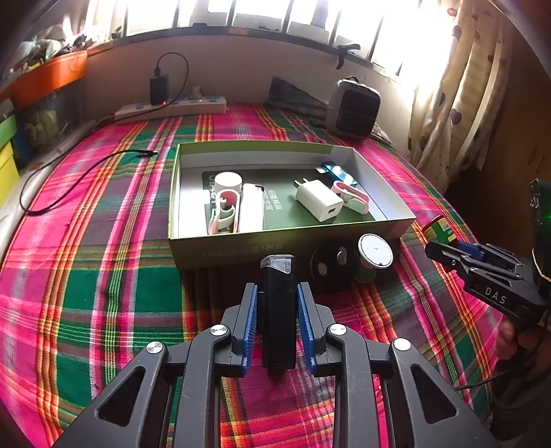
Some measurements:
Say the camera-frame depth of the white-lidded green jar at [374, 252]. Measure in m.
0.157m.
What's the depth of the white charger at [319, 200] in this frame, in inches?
8.0in.
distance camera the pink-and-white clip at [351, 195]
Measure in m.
0.226m.
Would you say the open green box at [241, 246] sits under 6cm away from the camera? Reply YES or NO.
NO.
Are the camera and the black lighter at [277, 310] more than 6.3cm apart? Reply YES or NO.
YES.
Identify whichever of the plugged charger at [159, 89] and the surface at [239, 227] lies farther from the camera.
The plugged charger at [159, 89].
